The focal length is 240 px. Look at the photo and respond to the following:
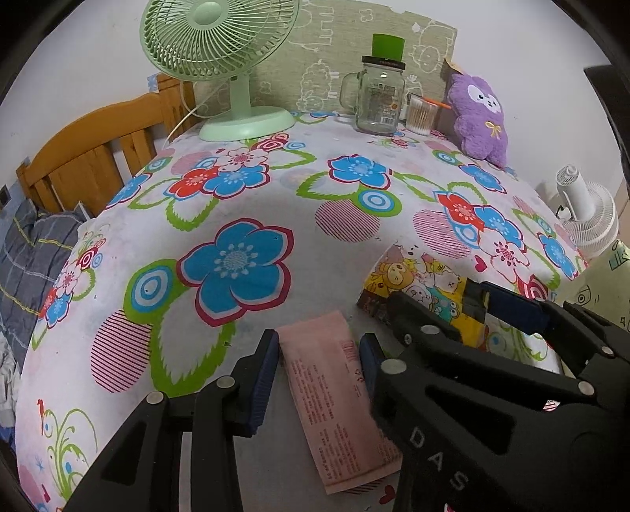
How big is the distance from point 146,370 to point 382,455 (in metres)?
0.134

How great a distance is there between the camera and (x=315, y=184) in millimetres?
230

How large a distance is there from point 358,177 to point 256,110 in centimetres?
28.3

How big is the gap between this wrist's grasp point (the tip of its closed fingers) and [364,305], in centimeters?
3.4

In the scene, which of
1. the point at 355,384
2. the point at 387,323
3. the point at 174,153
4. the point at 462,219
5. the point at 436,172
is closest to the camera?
the point at 355,384

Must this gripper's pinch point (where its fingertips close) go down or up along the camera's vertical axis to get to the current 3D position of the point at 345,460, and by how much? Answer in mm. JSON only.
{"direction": "down", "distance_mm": 45}

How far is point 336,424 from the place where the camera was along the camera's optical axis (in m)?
0.094

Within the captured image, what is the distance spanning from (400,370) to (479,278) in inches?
5.86

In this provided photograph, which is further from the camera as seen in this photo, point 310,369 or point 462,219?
point 462,219

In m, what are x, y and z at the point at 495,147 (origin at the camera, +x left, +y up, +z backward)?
(-0.347, 0.250, -0.328)

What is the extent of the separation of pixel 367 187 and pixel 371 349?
182 millimetres

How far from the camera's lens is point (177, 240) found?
175 mm

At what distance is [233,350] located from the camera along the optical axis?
12.3 centimetres

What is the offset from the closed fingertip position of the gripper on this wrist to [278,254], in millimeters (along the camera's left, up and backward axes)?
(27, 49, -38)

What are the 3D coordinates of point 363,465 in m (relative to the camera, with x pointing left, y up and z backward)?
(-0.020, -0.082, -0.080)

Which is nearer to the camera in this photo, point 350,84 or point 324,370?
point 324,370

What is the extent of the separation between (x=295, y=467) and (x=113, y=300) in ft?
0.550

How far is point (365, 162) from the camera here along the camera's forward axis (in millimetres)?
270

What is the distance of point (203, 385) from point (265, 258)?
0.094 m

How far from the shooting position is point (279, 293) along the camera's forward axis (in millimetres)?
149

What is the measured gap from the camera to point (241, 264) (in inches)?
6.38

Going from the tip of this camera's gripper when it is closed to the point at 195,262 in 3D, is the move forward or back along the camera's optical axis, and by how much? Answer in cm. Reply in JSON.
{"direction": "forward", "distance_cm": 3.1}

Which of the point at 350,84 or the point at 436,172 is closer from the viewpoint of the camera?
the point at 436,172

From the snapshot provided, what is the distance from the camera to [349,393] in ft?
0.337

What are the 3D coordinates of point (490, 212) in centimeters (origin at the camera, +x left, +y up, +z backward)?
(-20.7, 7.6, -23.0)

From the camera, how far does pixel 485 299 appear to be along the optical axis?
0.123m

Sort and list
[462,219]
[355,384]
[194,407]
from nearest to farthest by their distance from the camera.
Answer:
[194,407], [355,384], [462,219]
